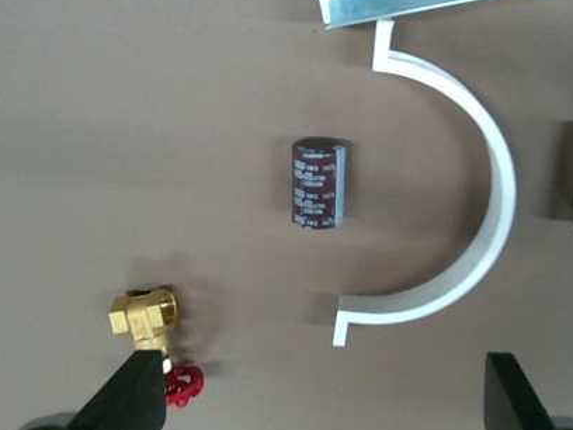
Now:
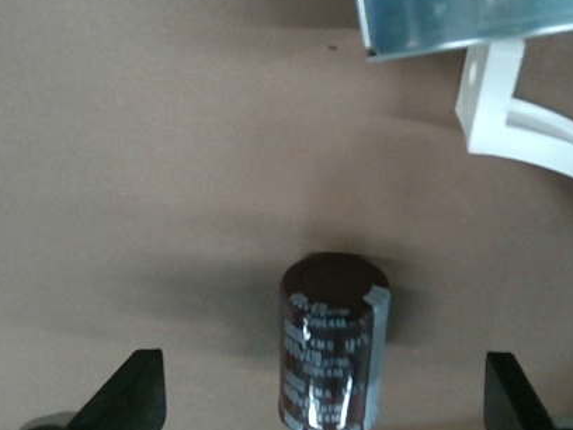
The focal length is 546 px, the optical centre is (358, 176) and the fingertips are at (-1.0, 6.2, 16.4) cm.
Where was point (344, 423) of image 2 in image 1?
[325, 215]
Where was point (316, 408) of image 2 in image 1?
[310, 205]
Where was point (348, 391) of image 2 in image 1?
[326, 196]
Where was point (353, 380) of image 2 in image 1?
[328, 189]
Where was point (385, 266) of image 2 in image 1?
[343, 140]
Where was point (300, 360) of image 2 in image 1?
[302, 179]
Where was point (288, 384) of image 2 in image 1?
[296, 196]
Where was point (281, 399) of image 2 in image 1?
[293, 209]
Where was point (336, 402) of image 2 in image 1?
[320, 202]
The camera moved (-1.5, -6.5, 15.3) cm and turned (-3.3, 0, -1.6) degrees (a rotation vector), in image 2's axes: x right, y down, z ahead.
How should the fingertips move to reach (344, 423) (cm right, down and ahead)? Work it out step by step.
Same point in image 1: (325, 215)
Lens distortion: small
Corrected for the turn = (325, 215) rotated by (3.3, 0, 1.6) degrees = (324, 183)
Parallax in y = 183 - 423 = -240 px
Pixels from centre = 183 - 176 = 7 px
Depth = (focal length * move down - pixels from centre * move ahead) / parallax = (546 * (-6.5) - 7 * 15.3) / (-240) = (-3549 - 107.1) / (-240) = -3656.1 / (-240) = 15.2 cm
Right of the camera = (x - centre x) * depth / focal length = (344 - 358) * 15.2 / 546 = -0.4 cm
Down from the camera = (y - centre y) * depth / focal length = (423 - 176) * 15.2 / 546 = 6.9 cm
From the fingertips = (right, down, depth) - fingertips = (-0.4, 6.9, 15.2) - (-1.0, 6.2, 16.4) = (0.6, 0.7, -1.2) cm
Is that point where the fingertips would close? yes
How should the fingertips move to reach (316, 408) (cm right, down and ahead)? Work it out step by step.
Same point in image 1: (310, 205)
Lens distortion: small
Corrected for the turn = (310, 205) rotated by (3.3, 0, 1.6) degrees = (310, 172)
Parallax in y = 172 - 408 = -236 px
Pixels from centre = 172 - 176 = -4 px
Depth = (focal length * move down - pixels from centre * move ahead) / parallax = (546 * (-6.5) - (-4) * 15.3) / (-236) = (-3549 - (-61.2)) / (-236) = -3487.8 / (-236) = 14.8 cm
Right of the camera = (x - centre x) * depth / focal length = (316 - 358) * 14.8 / 546 = -1.1 cm
Down from the camera = (y - centre y) * depth / focal length = (408 - 176) * 14.8 / 546 = 6.3 cm
From the fingertips = (right, down, depth) - fingertips = (-1.1, 6.3, 14.8) - (-1.0, 6.2, 16.4) = (-0.1, 0.1, -1.6) cm
Is that point where the fingertips would close? yes
